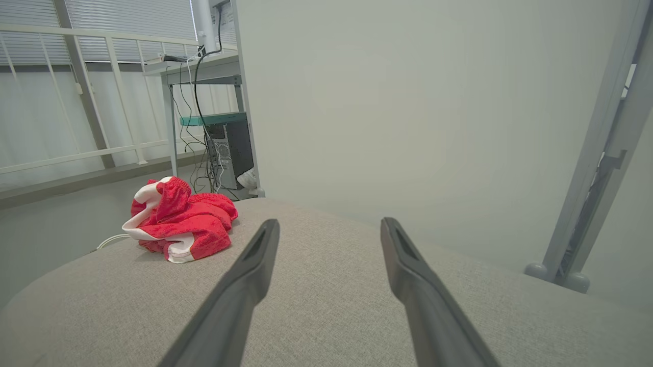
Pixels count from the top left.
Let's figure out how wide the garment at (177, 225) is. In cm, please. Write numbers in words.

ten centimetres

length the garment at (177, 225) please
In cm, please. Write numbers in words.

sixteen centimetres

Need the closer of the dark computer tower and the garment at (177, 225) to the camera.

the garment

